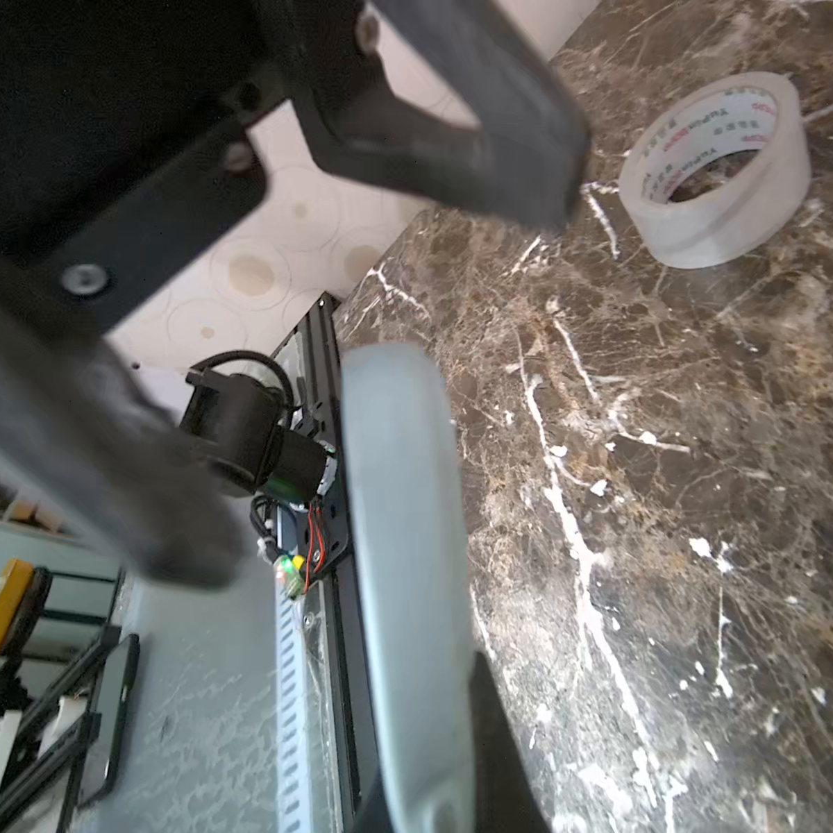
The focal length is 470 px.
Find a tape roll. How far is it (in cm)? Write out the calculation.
Pixel: (740, 114)
Edges: (682, 98), (762, 241)
Size in pixels = √((762 - 682)² + (241 - 98)²) = 164 px
True size ≈ 10.3 cm
Distance = focal length · true size / size in pixels = 470 · 10.3 / 164 = 29.5 cm
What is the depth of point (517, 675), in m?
0.269
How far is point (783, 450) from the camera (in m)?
0.226
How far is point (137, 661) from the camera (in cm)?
60.3
